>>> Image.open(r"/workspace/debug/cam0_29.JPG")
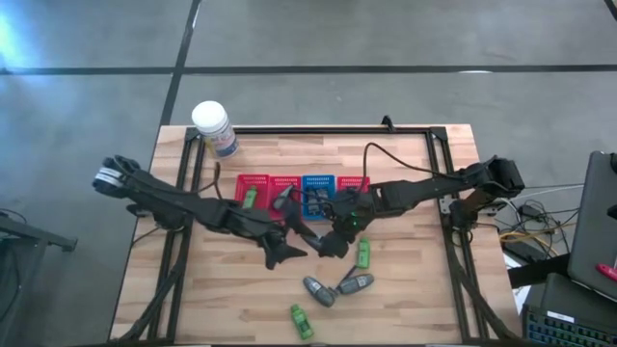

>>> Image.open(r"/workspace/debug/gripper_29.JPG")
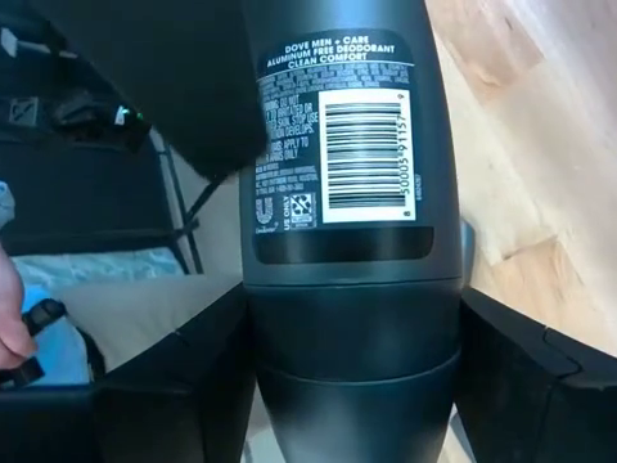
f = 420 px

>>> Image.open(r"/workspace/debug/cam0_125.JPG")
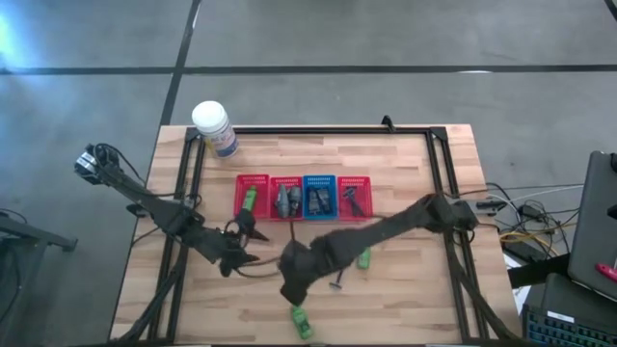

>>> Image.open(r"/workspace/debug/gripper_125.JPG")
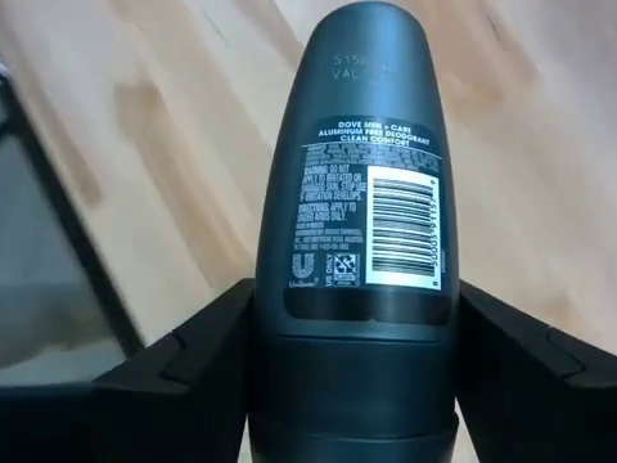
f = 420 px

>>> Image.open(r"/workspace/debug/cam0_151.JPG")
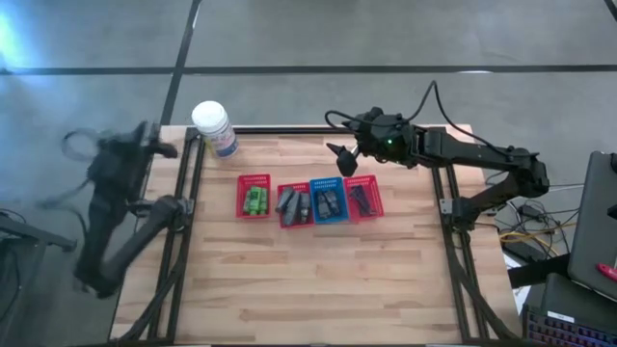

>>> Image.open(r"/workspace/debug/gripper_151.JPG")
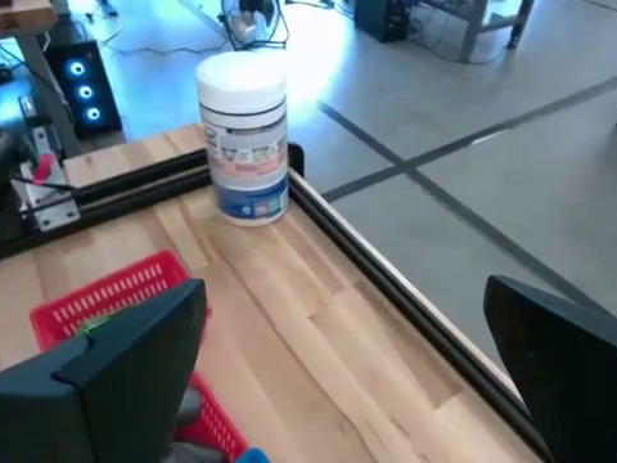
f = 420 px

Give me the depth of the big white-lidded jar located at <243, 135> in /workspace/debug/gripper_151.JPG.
The distance from the camera to the big white-lidded jar located at <243, 135> in /workspace/debug/gripper_151.JPG comes out to 49.1 centimetres.
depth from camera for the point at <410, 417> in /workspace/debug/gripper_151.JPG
Along the camera's viewing axis, the point at <410, 417> in /workspace/debug/gripper_151.JPG is 41.4 centimetres out.
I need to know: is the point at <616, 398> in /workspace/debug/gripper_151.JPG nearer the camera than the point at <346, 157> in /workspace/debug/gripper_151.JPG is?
Yes.
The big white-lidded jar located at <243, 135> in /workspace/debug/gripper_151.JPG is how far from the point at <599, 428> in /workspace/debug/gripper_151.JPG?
The distance from the point at <599, 428> in /workspace/debug/gripper_151.JPG to the big white-lidded jar located at <243, 135> in /workspace/debug/gripper_151.JPG is 46.2 centimetres.
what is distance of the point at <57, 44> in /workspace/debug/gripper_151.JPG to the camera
The picture puts the point at <57, 44> in /workspace/debug/gripper_151.JPG at a depth of 211.5 centimetres.
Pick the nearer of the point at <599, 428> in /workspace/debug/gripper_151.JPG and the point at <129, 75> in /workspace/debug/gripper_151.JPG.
Between the point at <599, 428> in /workspace/debug/gripper_151.JPG and the point at <129, 75> in /workspace/debug/gripper_151.JPG, the one that comes first in depth is the point at <599, 428> in /workspace/debug/gripper_151.JPG.
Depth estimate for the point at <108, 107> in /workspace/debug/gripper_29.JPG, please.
The camera is separated from the point at <108, 107> in /workspace/debug/gripper_29.JPG by 63.8 centimetres.
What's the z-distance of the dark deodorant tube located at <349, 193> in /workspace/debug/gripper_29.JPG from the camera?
The scene depth at the dark deodorant tube located at <349, 193> in /workspace/debug/gripper_29.JPG is 7.1 centimetres.
